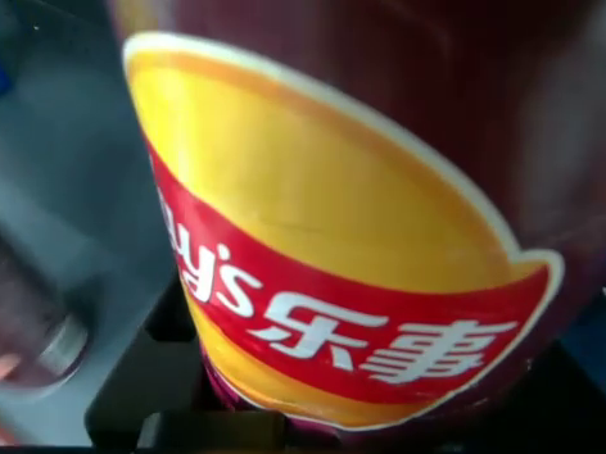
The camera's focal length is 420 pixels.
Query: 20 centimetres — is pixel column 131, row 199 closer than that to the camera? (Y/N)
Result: N
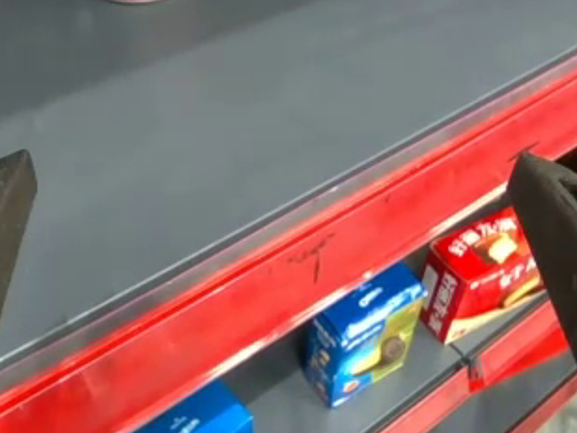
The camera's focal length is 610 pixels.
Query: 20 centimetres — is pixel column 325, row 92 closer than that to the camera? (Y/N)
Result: N
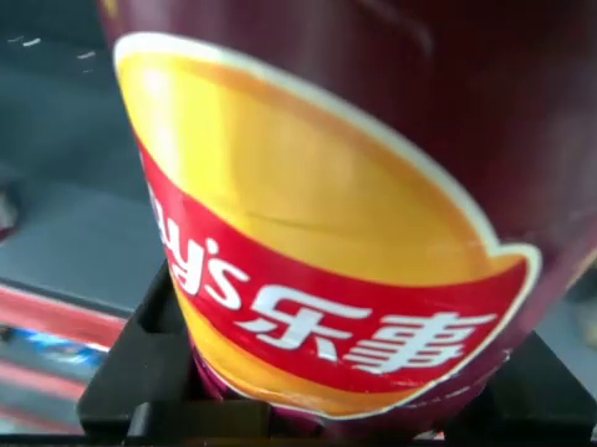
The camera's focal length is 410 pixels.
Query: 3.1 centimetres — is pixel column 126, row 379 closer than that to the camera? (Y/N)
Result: N
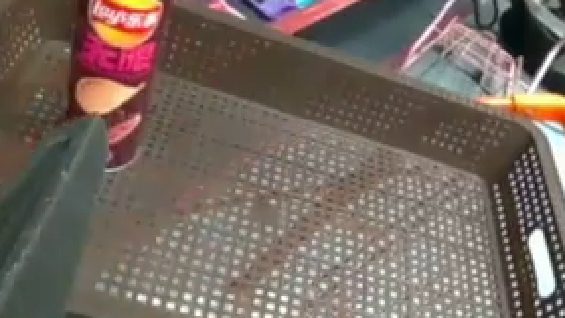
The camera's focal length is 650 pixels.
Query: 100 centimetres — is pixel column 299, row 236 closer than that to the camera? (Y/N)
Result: Y
